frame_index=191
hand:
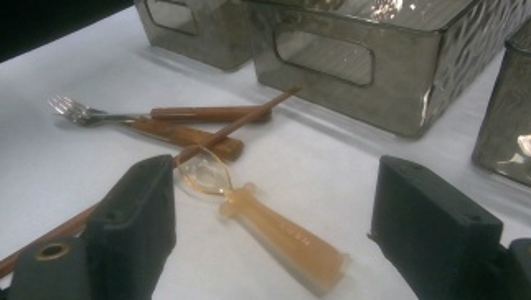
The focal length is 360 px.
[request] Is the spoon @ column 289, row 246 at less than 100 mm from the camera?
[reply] no
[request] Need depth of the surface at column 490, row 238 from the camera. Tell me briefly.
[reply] I'd say 70 mm.
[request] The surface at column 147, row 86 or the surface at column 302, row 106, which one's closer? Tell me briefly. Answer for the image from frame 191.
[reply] The surface at column 302, row 106 is in front.
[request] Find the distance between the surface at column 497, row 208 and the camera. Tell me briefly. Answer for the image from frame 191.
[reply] The camera is 198 mm from the surface at column 497, row 208.
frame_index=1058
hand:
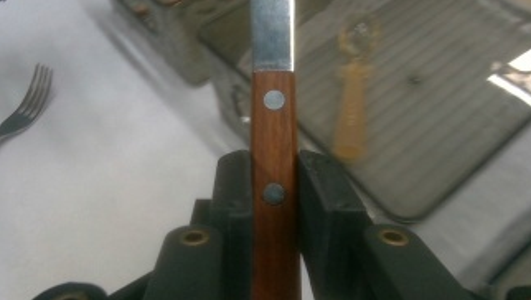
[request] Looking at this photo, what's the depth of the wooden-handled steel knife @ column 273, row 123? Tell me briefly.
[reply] Approximately 91 mm.
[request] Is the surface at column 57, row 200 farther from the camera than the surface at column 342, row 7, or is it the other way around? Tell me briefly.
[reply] The surface at column 342, row 7 is deeper.
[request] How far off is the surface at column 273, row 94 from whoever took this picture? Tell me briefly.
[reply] I'd say 94 mm.
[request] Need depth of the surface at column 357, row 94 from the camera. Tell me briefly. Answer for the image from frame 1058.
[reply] 265 mm from the camera.
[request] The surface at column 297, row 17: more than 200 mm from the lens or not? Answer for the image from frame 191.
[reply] yes
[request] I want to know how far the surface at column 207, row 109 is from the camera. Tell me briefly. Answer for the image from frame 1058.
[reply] 273 mm.
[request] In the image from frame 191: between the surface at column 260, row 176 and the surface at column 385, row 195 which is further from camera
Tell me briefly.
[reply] The surface at column 260, row 176 is further away.
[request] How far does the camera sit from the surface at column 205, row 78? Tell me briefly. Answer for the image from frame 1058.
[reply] I'd say 280 mm.
